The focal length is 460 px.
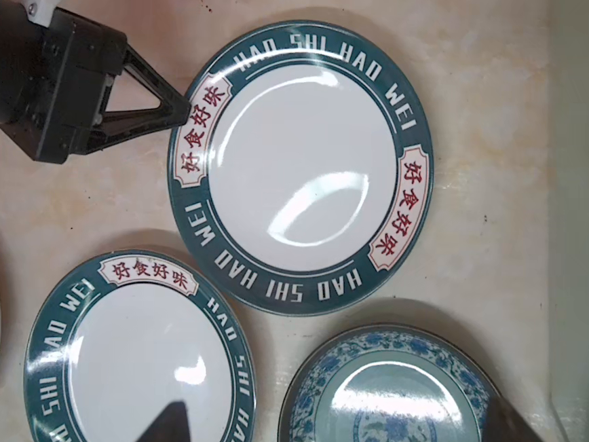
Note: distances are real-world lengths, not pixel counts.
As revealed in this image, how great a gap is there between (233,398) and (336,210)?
0.142m

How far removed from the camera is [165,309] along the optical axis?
0.349 m

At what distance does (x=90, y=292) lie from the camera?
35.8cm

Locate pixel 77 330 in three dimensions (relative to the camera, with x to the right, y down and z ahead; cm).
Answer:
(-16.2, 7.4, 36.8)

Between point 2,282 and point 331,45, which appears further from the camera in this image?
point 2,282

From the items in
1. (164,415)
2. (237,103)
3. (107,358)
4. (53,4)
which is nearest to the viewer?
(164,415)

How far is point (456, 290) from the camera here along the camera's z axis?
0.294m

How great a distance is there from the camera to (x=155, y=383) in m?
0.355

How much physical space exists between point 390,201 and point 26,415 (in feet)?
1.061

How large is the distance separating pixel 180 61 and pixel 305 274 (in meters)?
0.172

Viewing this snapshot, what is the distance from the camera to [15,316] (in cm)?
38.6

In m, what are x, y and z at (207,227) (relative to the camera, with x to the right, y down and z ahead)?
(-0.060, 0.002, 0.333)

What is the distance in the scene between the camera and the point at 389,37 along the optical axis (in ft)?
0.967

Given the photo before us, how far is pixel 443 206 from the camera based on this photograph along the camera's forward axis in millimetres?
293

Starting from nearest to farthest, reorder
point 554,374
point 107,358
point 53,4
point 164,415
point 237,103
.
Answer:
point 164,415
point 53,4
point 554,374
point 237,103
point 107,358

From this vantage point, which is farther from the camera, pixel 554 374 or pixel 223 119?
pixel 223 119

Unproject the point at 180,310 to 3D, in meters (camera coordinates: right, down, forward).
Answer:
(-0.080, 0.058, 0.345)

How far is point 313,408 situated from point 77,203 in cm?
22.7

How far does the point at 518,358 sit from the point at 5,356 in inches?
15.08

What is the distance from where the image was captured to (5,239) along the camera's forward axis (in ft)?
1.262

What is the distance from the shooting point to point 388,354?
304 mm

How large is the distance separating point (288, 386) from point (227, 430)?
60mm

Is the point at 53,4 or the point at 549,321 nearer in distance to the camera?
the point at 53,4
